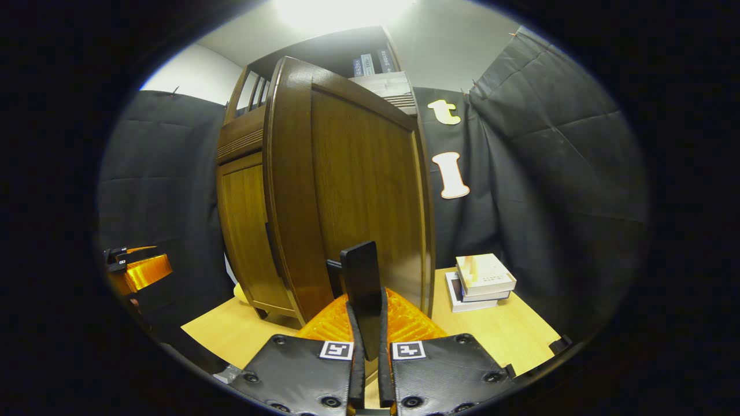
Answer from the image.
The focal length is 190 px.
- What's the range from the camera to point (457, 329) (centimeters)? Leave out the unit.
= 32.8
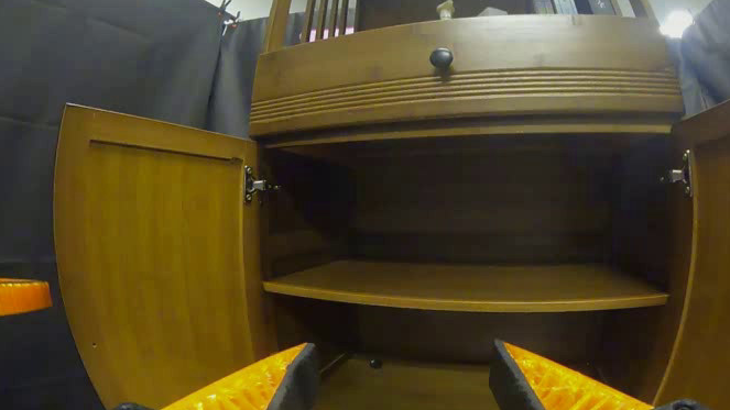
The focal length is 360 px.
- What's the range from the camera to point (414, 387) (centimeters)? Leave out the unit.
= 60.0
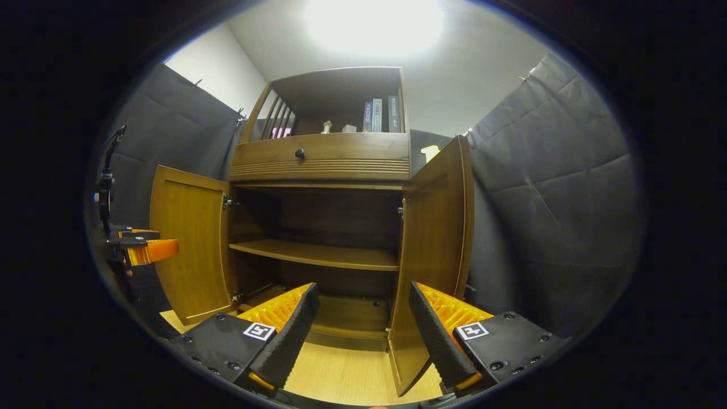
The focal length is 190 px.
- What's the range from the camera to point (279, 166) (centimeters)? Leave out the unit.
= 38.2
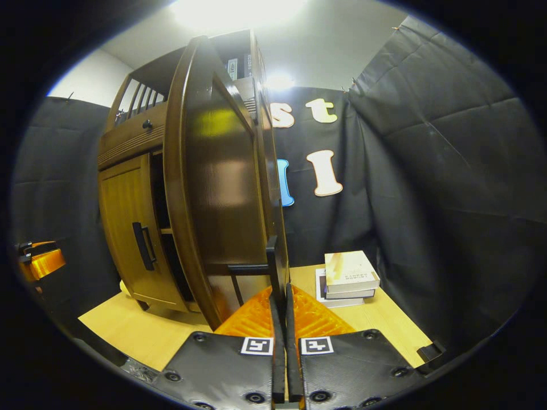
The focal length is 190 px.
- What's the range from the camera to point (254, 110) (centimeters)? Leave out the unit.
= 33.7
